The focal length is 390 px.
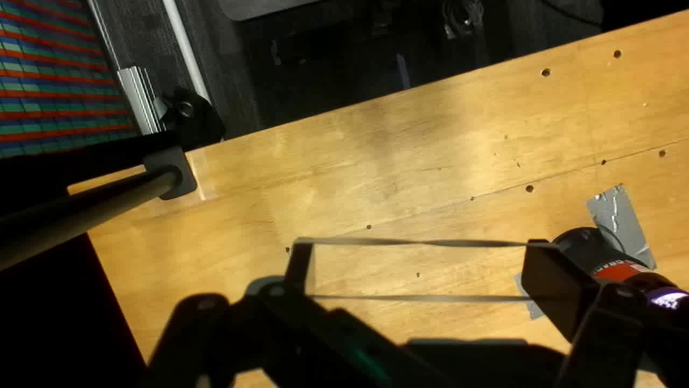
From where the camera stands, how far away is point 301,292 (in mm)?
116

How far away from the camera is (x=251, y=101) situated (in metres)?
1.214

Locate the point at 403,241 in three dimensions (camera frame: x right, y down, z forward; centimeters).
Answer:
(7.0, 5.5, 48.2)

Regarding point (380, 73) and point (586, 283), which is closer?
point (586, 283)

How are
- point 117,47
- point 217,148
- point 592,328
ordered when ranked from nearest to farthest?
point 592,328 < point 217,148 < point 117,47

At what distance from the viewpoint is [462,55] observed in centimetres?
119.3

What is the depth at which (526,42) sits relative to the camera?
46.71 inches

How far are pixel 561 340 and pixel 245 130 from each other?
3.317 feet

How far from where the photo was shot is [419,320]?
506 mm

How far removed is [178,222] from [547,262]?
0.429 meters

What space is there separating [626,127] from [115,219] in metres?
0.610

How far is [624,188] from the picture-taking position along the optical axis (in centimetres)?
47.6

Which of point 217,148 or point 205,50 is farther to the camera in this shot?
point 205,50

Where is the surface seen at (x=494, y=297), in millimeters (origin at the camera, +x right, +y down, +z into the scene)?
(189, 129, 502)

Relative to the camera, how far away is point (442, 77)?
1207 millimetres

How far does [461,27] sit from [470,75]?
2.754 ft

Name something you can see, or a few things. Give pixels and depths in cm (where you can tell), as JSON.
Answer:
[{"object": "rubber band", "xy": [457, 243]}, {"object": "dark pole", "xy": [175, 180], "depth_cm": 44.2}, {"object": "jar", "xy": [621, 270], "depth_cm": 40.4}]

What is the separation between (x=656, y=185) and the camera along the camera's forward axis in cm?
47.6
